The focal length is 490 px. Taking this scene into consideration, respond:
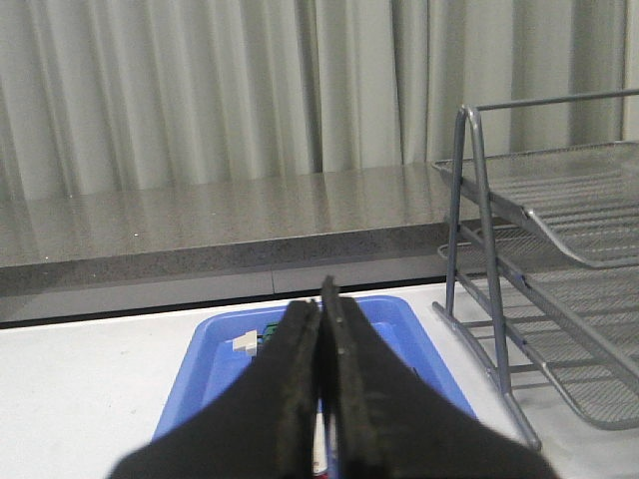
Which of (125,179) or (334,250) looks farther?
(125,179)

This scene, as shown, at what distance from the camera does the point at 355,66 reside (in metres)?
1.28

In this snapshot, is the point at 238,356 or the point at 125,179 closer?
the point at 238,356

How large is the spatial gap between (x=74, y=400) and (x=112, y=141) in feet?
3.09

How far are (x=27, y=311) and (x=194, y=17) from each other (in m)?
0.84

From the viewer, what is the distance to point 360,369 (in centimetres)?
8.0

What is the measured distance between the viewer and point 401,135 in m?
1.36

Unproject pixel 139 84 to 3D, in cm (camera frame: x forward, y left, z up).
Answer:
(129.0, 47.4, 34.8)

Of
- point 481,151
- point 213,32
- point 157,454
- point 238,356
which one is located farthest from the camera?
point 213,32

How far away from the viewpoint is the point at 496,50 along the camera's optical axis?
4.215ft

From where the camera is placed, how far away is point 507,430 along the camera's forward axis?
427 millimetres

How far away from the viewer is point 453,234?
0.56 meters

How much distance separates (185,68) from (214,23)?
13.9 centimetres

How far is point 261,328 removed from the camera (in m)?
0.63

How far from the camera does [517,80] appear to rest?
1324 millimetres

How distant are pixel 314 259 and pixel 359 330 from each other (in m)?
0.65

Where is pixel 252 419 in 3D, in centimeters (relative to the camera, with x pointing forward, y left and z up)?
(6.8, 0.9, -2.8)

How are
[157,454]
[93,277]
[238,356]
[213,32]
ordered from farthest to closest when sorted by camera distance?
[213,32], [93,277], [238,356], [157,454]

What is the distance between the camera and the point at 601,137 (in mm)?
1366

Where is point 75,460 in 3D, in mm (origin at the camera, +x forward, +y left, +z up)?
(441, 219, -218)

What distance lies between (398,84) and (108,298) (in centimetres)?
92.5

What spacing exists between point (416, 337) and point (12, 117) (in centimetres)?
120.4

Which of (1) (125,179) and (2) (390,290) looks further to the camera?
(1) (125,179)
